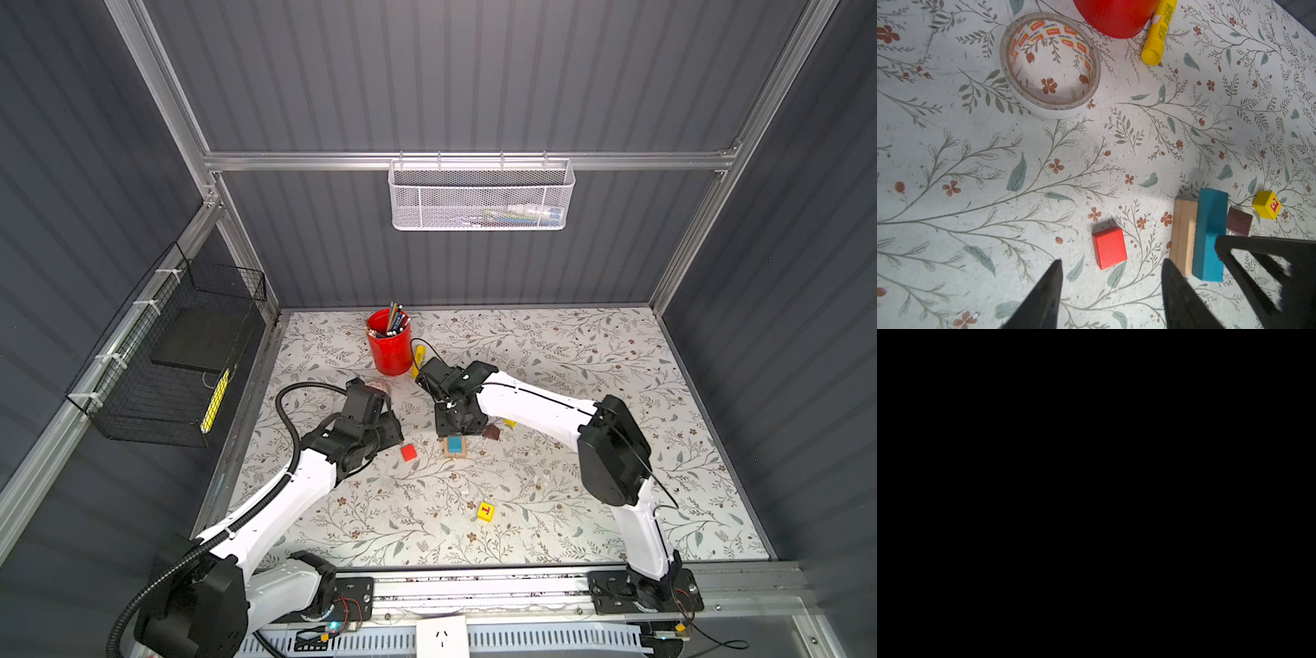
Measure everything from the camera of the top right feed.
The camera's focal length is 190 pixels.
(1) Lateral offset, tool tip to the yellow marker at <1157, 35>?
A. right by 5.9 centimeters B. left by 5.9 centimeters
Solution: A.
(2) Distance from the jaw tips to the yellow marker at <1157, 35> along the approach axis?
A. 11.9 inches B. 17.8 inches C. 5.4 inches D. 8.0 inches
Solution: D.
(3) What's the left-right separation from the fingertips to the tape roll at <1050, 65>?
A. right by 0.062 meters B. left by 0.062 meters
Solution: B.
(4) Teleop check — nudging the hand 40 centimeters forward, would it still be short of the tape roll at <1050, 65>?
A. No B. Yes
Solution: A.
